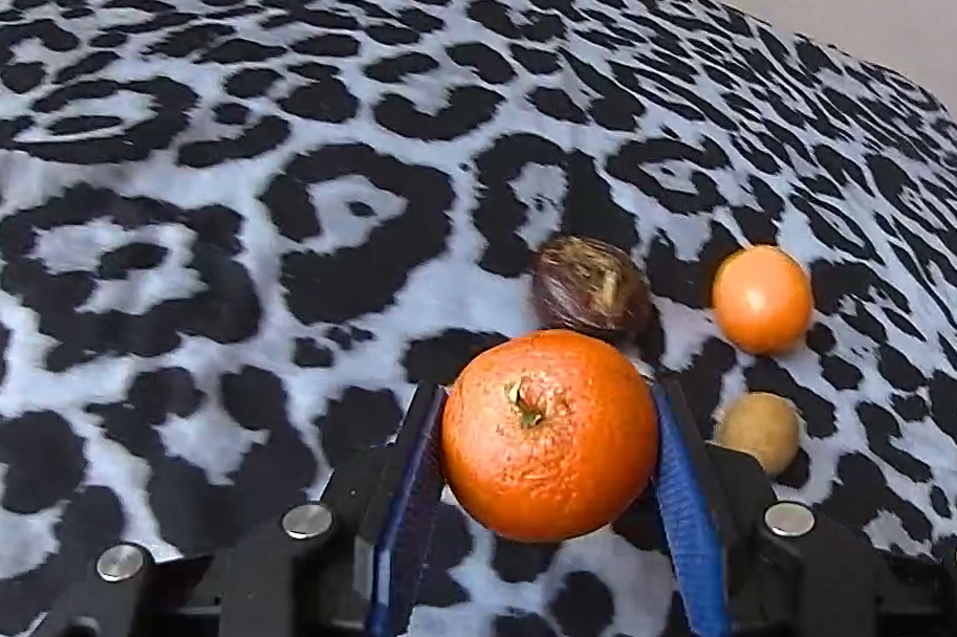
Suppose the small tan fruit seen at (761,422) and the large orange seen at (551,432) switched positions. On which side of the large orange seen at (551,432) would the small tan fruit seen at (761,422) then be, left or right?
Left
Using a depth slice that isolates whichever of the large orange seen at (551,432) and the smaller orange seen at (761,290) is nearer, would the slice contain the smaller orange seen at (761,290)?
No
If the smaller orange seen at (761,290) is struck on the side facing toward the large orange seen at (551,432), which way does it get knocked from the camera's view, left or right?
Right
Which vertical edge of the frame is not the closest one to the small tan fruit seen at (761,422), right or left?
Left
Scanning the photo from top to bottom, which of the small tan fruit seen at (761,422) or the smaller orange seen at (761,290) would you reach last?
The small tan fruit
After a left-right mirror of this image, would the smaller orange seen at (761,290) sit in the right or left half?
Left
